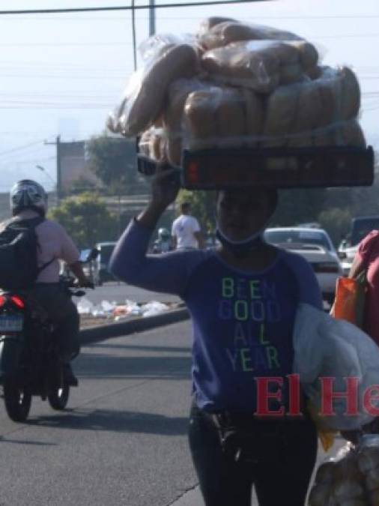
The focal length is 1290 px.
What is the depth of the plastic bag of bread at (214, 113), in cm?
458.2
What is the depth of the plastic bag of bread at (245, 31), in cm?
485.9
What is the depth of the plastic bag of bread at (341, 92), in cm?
488.7
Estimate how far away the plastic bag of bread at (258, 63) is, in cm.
468.8
